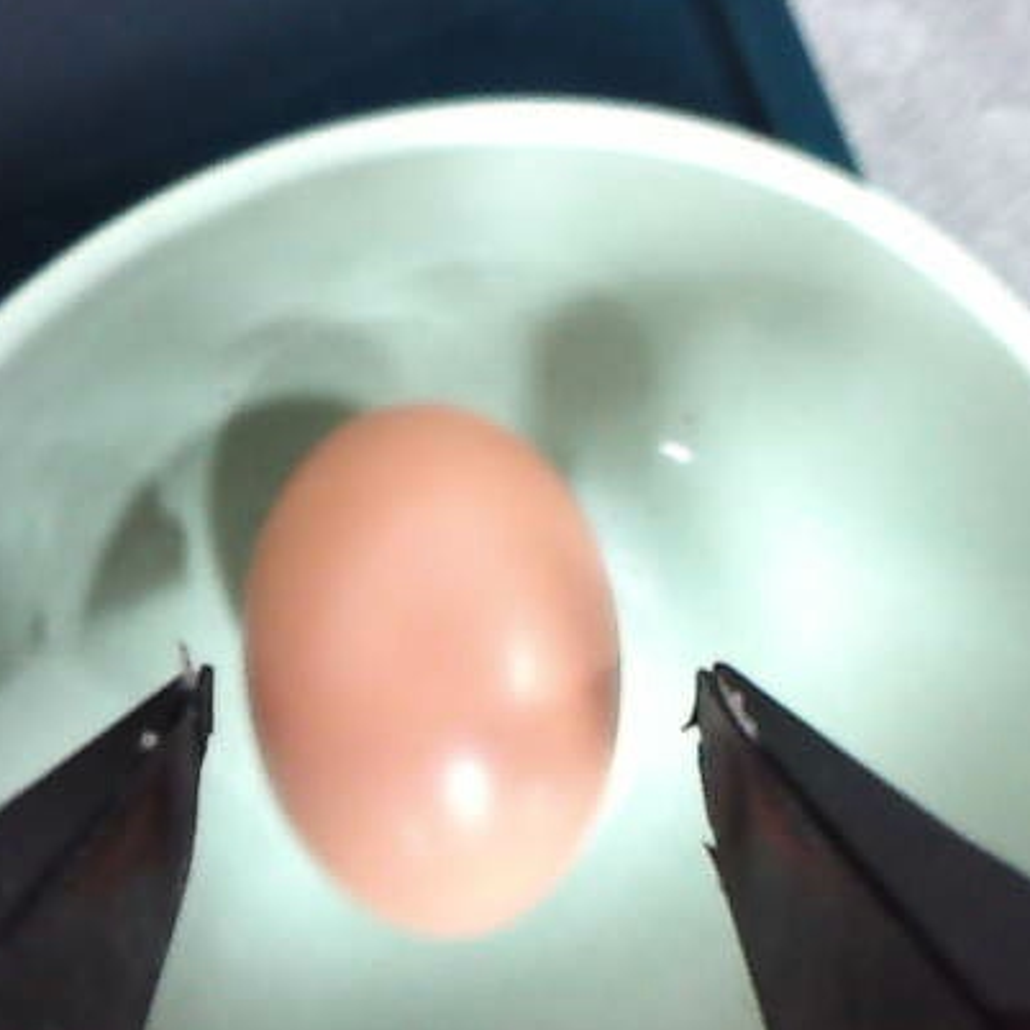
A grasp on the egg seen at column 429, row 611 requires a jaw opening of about 4.1 centimeters.
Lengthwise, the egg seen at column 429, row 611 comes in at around 5.8 centimeters.
